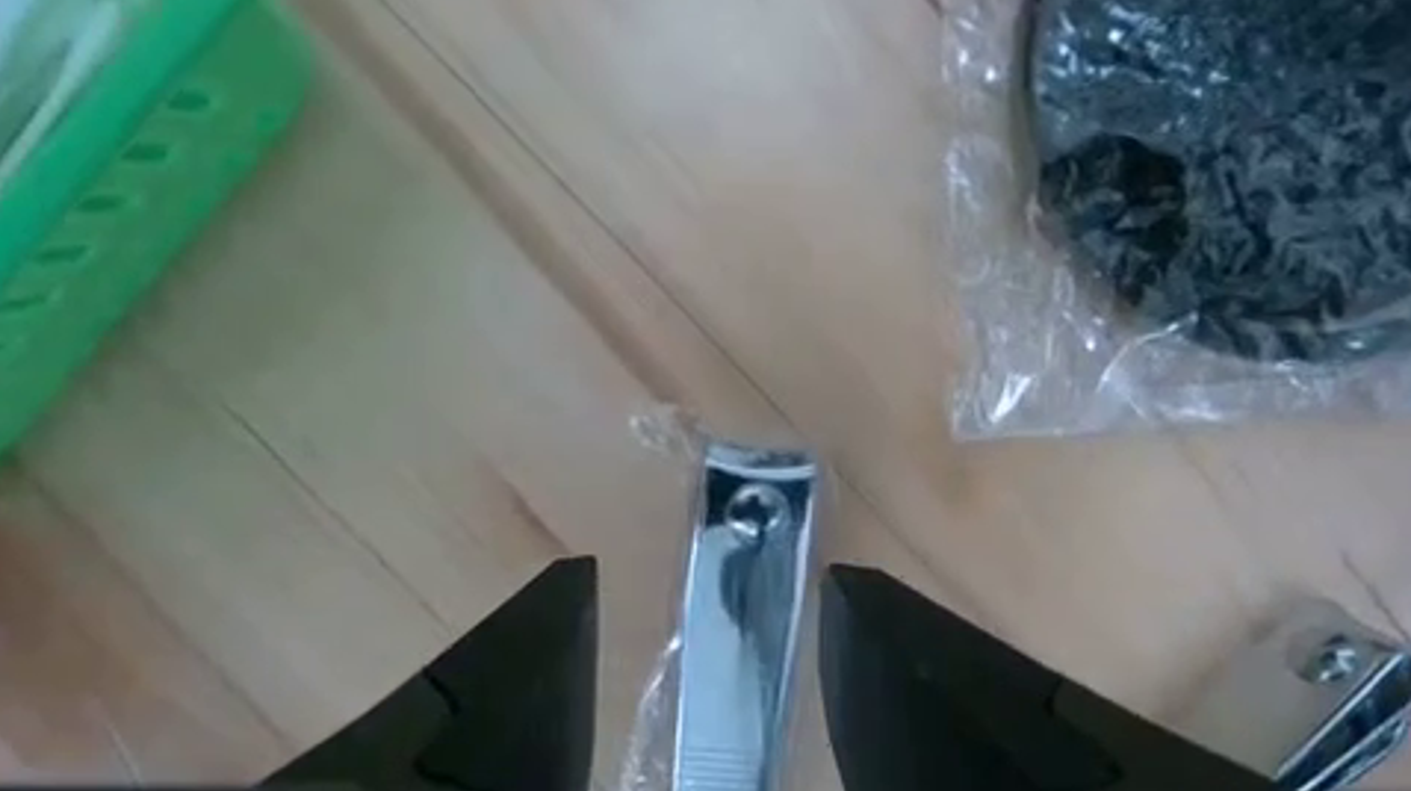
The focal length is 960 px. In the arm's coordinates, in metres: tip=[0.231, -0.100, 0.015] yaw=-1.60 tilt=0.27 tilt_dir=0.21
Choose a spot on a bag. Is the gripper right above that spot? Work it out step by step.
Bag: at (1282, 131)
Spot straight below the gripper: (703, 546)
Offset right in the image ≈ 0.071 m
Offset up in the image ≈ 0.055 m
Image right, in the arm's axes = (cos(yaw), sin(yaw)) = (cos(-1.60), sin(-1.60)) = (-0.029, -1.000)
Image up, in the arm's axes = (-sin(yaw), cos(yaw)) = (1.000, -0.029)
Move = offset right × image right + offset up × image up = 0.071 × (-0.029, -1.000) + 0.055 × (1.000, -0.029) = (0.053, -0.073) m
Goal = tip + move = (0.231, -0.100) + (0.053, -0.073) = (0.284, -0.173) m
Length of the move = √(0.053² + (-0.073)²) = 0.090 m
Lined up (within 0.02 m)? 0.090 ≥ 0.02, so no
